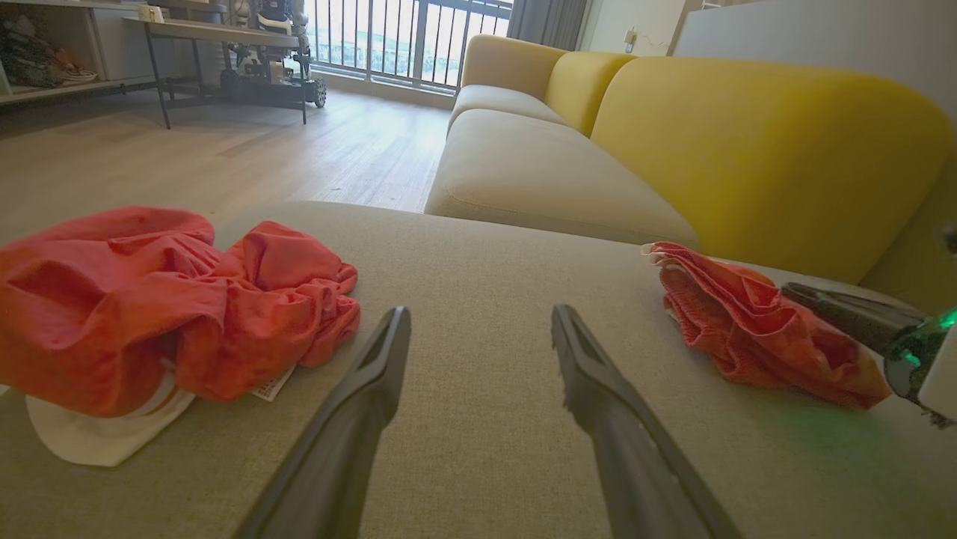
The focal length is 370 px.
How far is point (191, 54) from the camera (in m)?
2.26
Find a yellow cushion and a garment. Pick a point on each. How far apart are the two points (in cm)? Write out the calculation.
Yellow cushion: at (792, 152), depth ≈ 63.0 cm
Garment: at (772, 346), depth ≈ 26.3 cm
Difference in the image plane ≈ 44.4 cm
Depth difference = 63.0 - 26.3 = 36.7 cm
Distance = sqrt(difference in the image plane^2 + depth difference^2) = sqrt(44.4^2 + 36.7^2) = 57.6 cm
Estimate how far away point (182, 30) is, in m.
1.66
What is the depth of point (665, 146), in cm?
101.0
